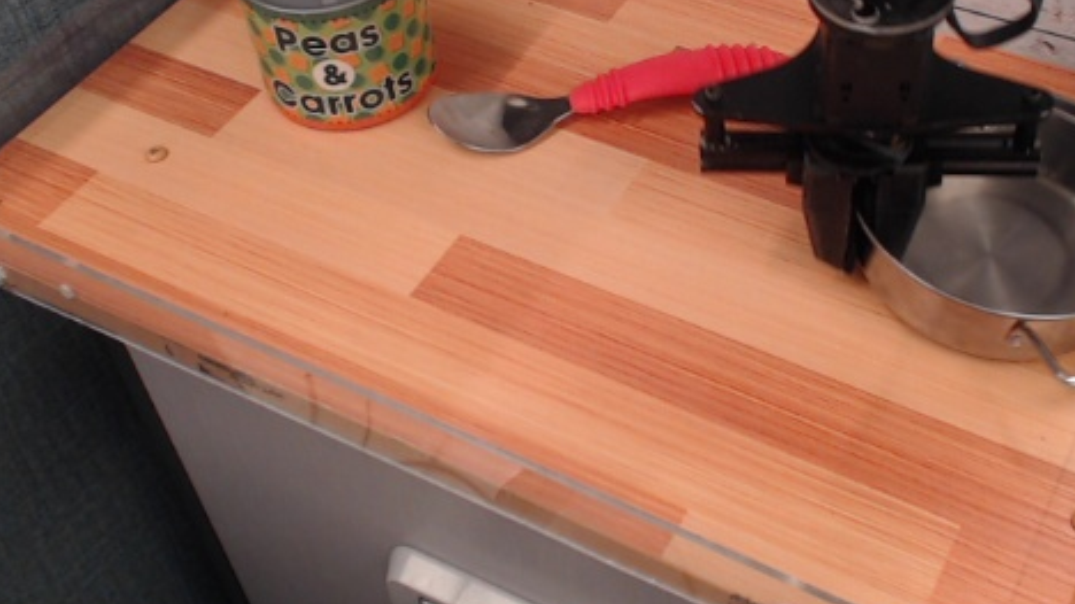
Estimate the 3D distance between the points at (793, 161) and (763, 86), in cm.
2.6
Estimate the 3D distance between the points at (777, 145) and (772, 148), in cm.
0.2
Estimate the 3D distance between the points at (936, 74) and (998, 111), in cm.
2.3
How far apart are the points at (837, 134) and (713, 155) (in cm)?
3.9
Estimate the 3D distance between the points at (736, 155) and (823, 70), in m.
0.037
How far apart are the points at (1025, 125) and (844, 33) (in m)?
0.072
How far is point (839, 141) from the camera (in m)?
0.424
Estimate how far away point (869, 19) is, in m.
0.366
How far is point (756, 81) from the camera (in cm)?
41.7
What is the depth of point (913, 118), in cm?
40.1
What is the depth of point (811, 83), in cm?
41.6
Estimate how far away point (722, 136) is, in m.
0.422
